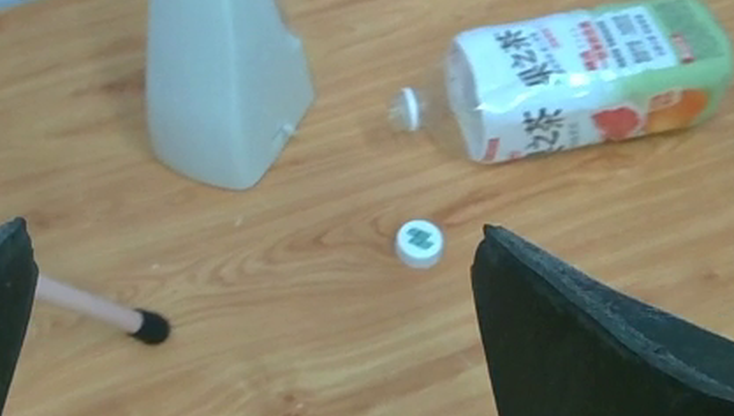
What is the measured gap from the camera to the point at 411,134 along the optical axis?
56.9 centimetres

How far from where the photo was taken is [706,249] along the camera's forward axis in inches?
20.68

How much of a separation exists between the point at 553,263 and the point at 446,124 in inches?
17.88

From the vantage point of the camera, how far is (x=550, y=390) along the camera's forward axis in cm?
11.8

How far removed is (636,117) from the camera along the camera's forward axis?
21.08 inches

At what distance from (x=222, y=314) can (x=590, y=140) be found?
0.28 meters

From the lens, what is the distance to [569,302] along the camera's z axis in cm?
11.3

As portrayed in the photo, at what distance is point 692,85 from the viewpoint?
0.52 m

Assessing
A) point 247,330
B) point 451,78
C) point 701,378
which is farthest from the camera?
point 451,78

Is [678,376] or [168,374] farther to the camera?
[168,374]

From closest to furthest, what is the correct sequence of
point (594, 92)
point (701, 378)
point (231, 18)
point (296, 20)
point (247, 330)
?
point (701, 378), point (231, 18), point (247, 330), point (594, 92), point (296, 20)

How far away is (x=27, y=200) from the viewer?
0.52m

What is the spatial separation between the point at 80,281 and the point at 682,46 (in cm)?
42.3

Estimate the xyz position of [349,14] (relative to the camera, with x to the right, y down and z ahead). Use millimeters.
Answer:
(-16, -163, 638)

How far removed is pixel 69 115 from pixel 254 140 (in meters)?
0.17

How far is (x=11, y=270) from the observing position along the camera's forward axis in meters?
0.13

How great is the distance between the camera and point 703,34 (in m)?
0.52

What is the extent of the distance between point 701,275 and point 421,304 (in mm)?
177

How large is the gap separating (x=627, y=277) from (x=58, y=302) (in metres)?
0.35

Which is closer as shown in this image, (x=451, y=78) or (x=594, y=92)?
(x=594, y=92)

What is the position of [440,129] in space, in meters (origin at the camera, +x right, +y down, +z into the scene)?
(0.052, -0.059, 0.573)

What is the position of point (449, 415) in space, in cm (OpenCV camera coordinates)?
(4.5, 11.8, 45.6)
